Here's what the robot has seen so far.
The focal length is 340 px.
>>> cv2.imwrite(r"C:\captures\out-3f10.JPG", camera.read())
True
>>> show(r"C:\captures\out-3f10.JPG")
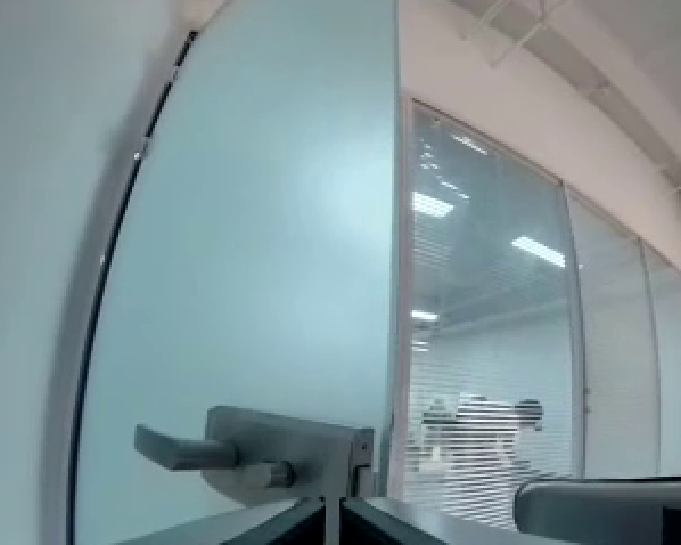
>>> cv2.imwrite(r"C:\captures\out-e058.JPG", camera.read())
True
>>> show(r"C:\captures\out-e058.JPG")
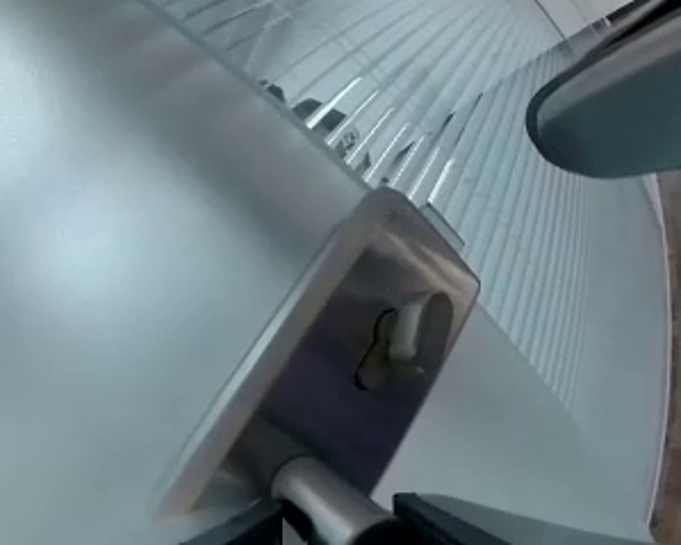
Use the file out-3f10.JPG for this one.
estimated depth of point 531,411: 1233 millimetres
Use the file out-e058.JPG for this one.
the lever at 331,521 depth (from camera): 78 millimetres
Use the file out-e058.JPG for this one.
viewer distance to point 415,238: 126 millimetres
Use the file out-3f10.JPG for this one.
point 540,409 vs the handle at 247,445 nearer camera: The handle at 247,445
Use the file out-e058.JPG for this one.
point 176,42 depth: 226 millimetres
